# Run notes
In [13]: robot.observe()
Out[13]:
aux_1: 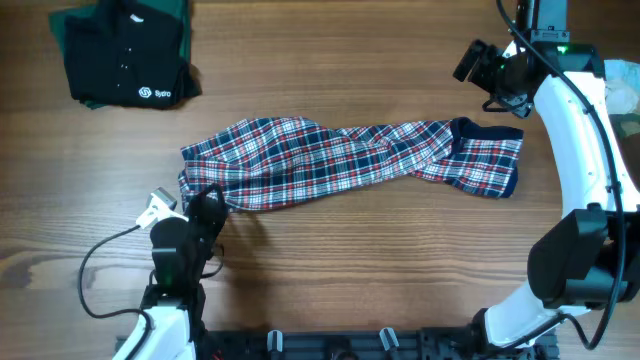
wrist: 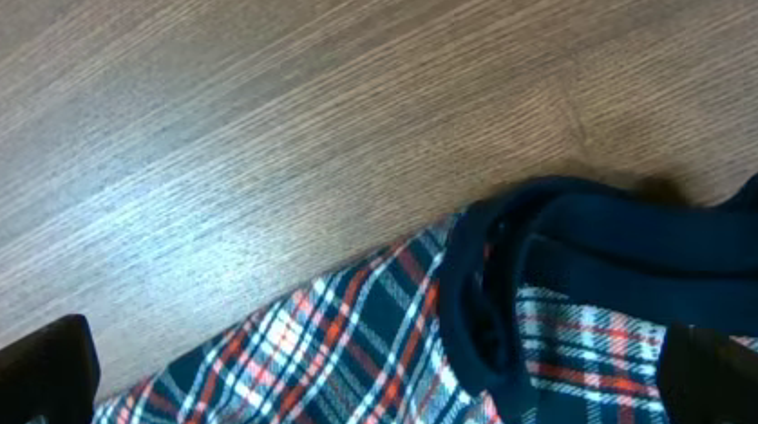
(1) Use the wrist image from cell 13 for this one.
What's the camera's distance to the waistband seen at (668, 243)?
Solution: 20.0 cm
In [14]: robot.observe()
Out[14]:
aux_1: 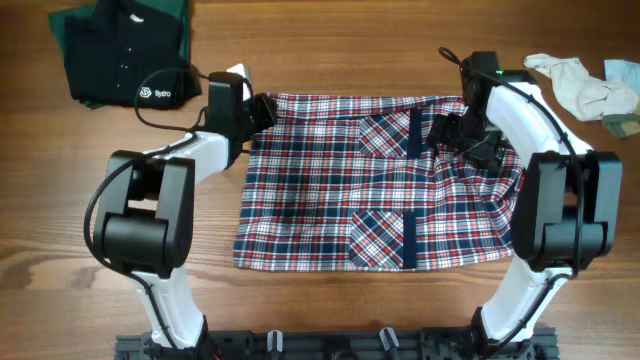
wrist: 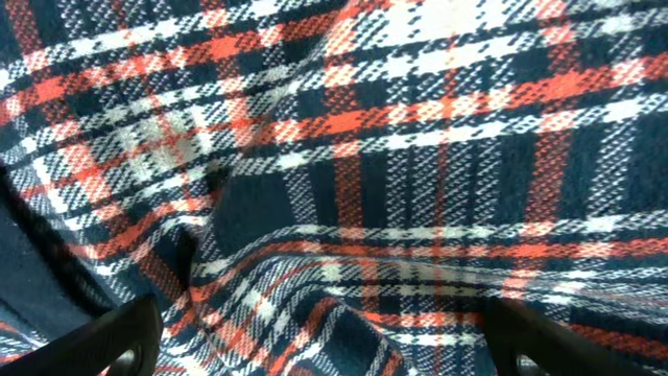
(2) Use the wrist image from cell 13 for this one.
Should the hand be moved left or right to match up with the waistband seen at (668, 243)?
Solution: Right
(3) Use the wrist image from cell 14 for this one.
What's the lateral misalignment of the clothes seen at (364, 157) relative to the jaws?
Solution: Right by 0.8 cm
